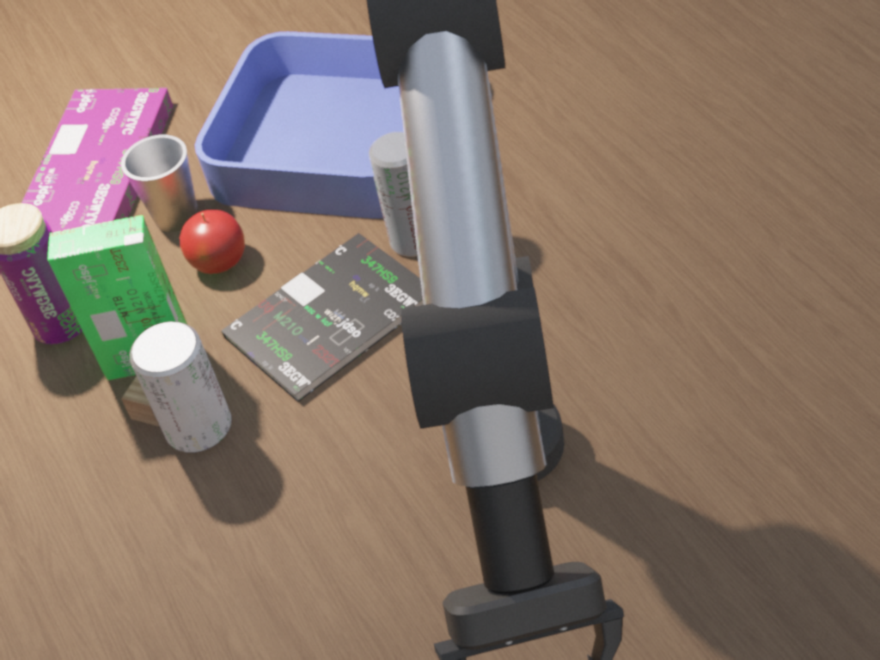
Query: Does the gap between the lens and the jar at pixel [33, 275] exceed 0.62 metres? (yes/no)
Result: yes
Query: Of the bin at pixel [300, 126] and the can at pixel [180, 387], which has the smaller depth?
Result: the can
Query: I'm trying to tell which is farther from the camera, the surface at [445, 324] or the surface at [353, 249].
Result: the surface at [353, 249]
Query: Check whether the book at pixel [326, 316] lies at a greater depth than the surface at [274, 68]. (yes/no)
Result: no
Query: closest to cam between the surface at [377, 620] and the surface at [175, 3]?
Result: the surface at [377, 620]
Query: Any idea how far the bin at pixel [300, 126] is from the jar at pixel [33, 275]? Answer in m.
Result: 0.39 metres
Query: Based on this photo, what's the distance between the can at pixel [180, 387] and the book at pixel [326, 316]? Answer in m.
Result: 0.20 metres
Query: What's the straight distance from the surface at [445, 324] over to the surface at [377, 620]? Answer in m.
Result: 0.49 metres
